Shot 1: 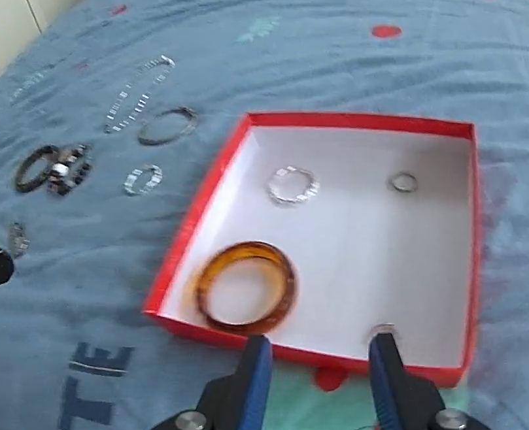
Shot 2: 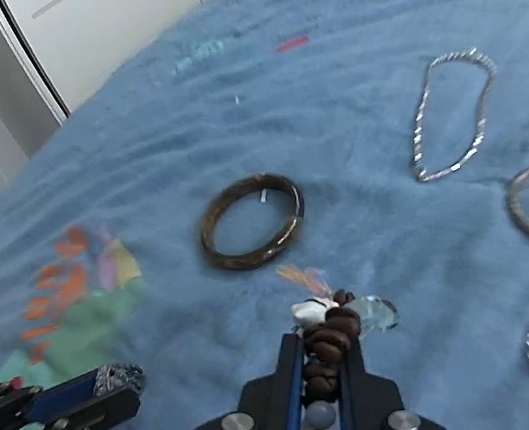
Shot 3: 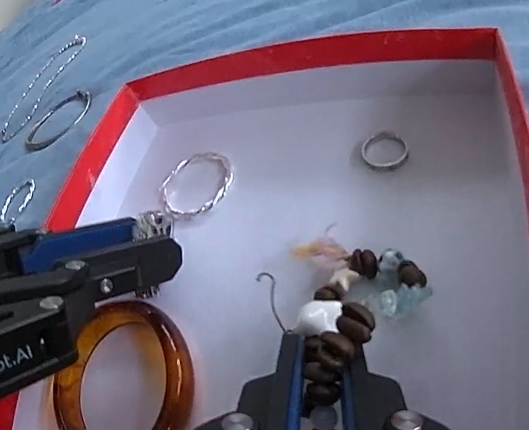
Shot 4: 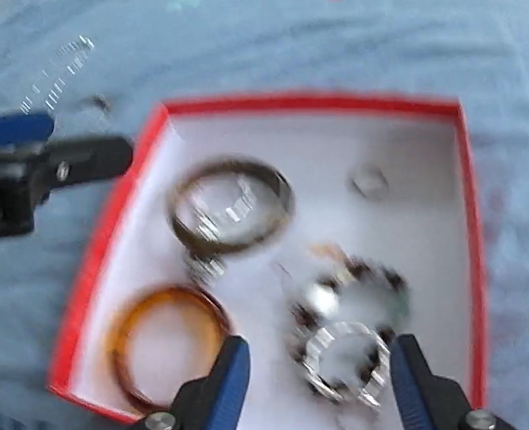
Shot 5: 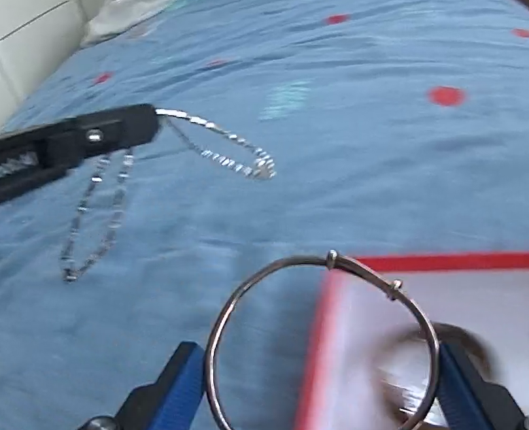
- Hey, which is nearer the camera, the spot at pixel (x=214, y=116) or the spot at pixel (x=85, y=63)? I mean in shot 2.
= spot at pixel (x=214, y=116)
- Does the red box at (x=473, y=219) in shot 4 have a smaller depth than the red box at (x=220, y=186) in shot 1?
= Yes.
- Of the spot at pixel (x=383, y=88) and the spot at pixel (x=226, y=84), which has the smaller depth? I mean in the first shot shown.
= spot at pixel (x=383, y=88)
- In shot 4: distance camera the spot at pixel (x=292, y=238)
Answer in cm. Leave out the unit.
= 23.0
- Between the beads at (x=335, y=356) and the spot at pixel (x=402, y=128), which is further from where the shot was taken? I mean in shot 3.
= spot at pixel (x=402, y=128)
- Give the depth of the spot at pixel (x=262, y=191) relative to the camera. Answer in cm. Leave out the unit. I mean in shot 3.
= 18.2
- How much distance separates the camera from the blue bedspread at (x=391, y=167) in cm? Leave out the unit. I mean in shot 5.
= 34.7
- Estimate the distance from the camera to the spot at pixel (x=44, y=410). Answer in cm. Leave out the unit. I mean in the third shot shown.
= 15.1
